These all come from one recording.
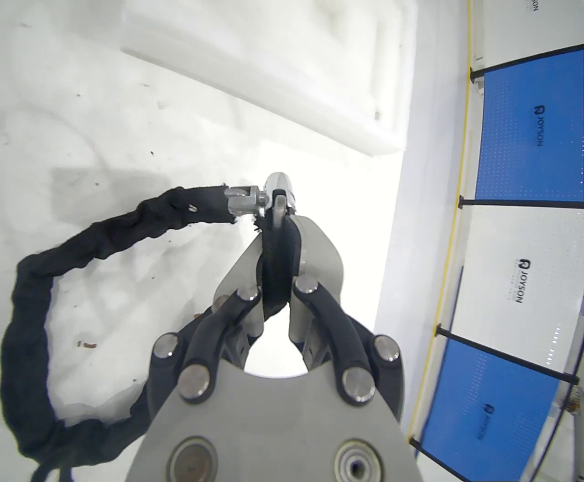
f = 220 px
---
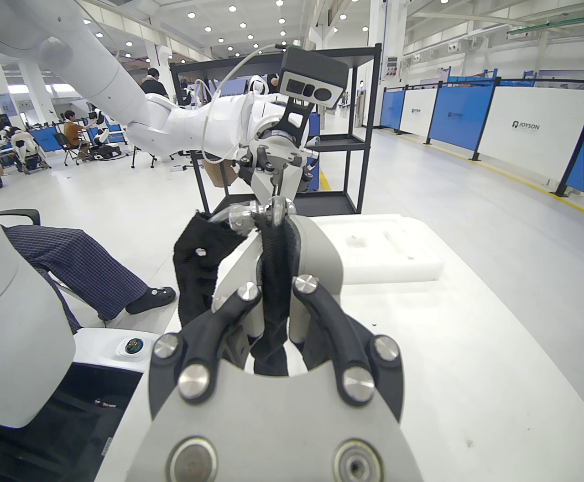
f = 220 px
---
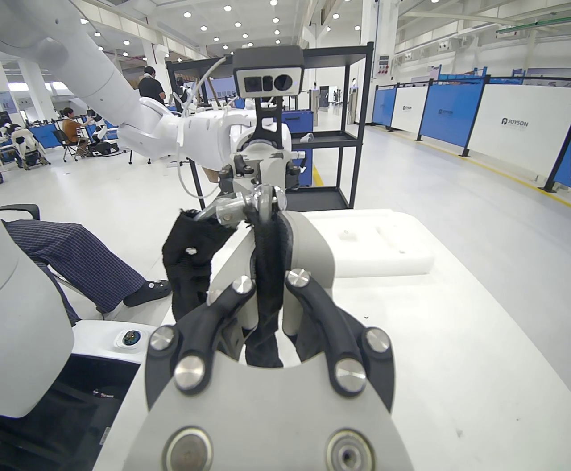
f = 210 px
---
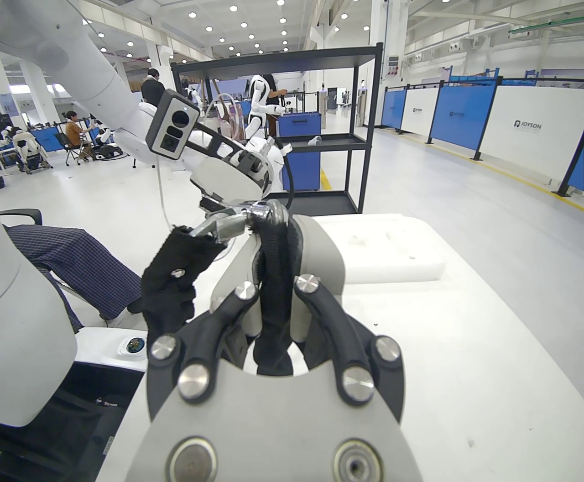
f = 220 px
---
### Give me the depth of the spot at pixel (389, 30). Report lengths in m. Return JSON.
{"value_m": 3.359}

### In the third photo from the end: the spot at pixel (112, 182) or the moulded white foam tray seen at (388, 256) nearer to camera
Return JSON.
{"value": "moulded white foam tray seen at (388, 256)"}

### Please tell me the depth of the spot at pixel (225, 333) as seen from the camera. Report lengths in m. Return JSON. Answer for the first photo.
{"value_m": 0.072}

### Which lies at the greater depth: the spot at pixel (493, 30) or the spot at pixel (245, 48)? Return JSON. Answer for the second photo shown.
{"value": "spot at pixel (245, 48)"}

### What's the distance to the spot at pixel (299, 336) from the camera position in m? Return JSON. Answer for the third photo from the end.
{"value_m": 0.094}

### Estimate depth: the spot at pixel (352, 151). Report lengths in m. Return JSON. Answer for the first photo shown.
{"value_m": 0.286}

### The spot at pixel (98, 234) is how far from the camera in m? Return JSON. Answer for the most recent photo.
{"value_m": 1.639}

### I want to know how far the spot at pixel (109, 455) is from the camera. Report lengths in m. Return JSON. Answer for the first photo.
{"value_m": 0.155}

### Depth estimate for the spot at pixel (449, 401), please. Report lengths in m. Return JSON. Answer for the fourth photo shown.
{"value_m": 0.251}

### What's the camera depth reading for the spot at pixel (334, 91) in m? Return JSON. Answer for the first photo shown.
{"value_m": 0.204}

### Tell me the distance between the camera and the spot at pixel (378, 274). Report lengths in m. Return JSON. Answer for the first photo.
{"value_m": 0.362}

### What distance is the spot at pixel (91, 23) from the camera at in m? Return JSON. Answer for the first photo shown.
{"value_m": 0.126}

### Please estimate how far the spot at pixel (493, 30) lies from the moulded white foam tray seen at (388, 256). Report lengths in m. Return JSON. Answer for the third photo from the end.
{"value_m": 5.827}

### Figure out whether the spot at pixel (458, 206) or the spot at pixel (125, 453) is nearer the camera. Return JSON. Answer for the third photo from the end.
{"value": "spot at pixel (125, 453)"}

